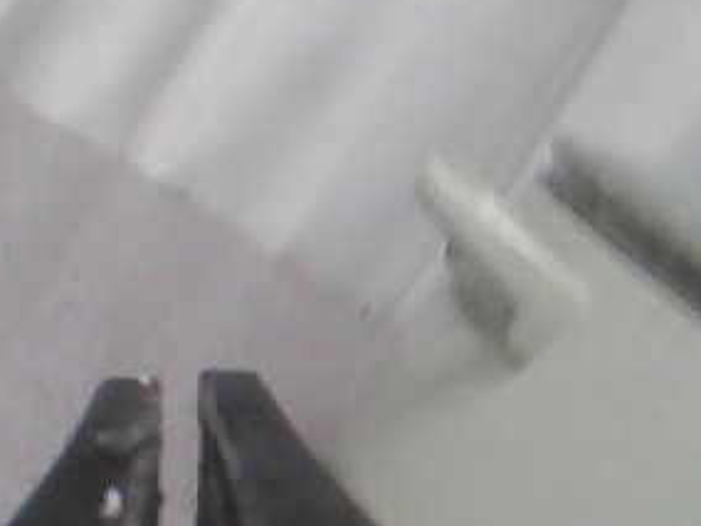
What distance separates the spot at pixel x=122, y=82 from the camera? Approximately 66.4 cm
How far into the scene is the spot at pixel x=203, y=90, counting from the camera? Approximately 66.8 cm
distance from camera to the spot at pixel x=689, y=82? Approximately 71.1 cm
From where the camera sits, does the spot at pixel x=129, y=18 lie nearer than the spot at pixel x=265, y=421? No
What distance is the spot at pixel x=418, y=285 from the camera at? Approximately 72.0 cm
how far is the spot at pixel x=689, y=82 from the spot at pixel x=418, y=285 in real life Approximately 18.8 cm
